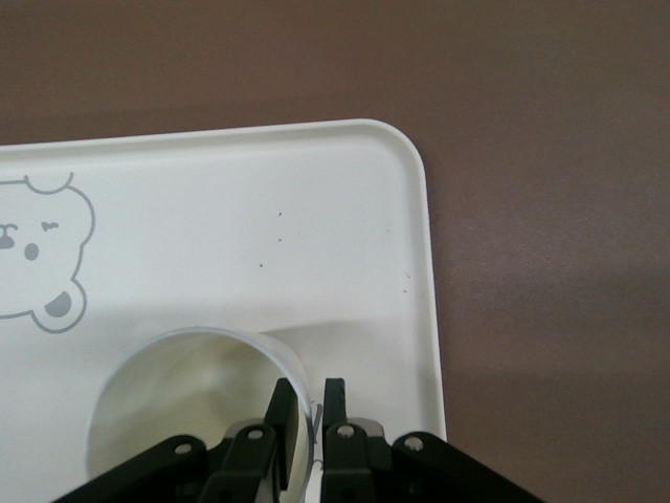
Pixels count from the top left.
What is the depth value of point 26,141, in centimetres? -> 23.6
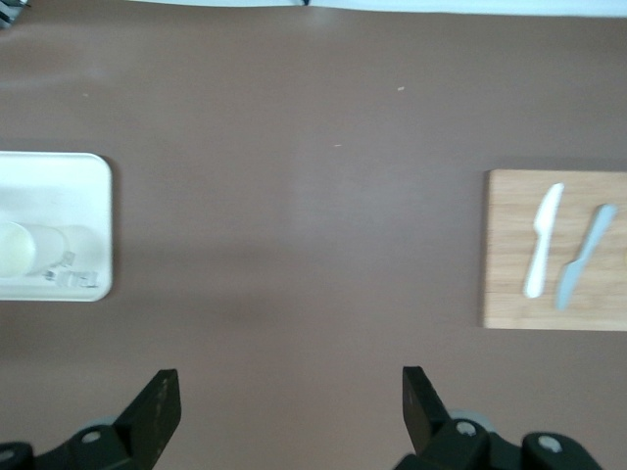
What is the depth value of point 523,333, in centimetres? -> 57.8
